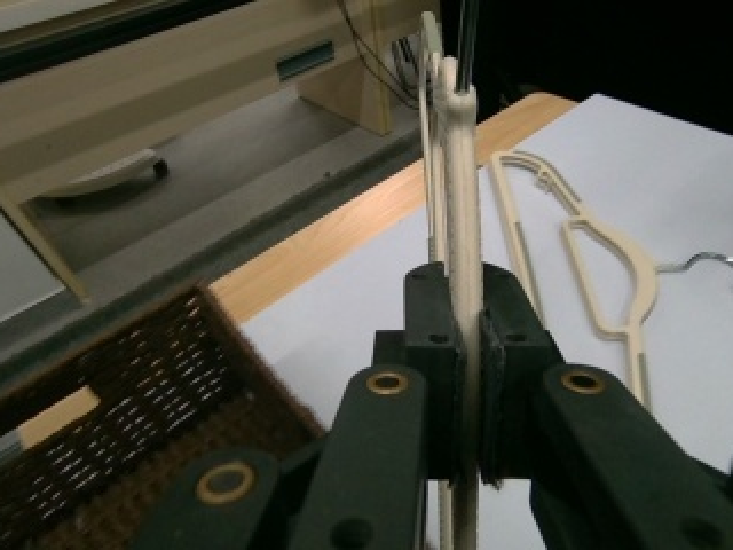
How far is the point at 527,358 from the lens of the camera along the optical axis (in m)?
0.08

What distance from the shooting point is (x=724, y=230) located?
47.4cm

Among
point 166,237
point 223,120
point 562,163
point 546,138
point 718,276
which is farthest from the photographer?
point 223,120

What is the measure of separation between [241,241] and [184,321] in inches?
47.90

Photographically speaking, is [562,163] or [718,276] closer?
[718,276]

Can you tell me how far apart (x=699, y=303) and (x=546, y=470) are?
1.434 ft

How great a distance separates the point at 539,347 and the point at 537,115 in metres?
0.71

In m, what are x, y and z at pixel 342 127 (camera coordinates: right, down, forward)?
(-0.090, -0.580, 1.961)

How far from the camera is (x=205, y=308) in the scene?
0.35 metres

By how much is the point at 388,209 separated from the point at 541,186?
0.18 metres

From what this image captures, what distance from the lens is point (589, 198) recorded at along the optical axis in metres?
0.54

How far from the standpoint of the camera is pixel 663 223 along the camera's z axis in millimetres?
494

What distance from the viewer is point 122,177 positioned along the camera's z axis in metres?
1.77

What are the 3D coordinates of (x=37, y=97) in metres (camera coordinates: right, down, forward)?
(-0.754, -0.410, 1.202)

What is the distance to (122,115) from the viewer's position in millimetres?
1328

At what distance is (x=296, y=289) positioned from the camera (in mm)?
504

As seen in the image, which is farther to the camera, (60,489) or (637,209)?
(637,209)
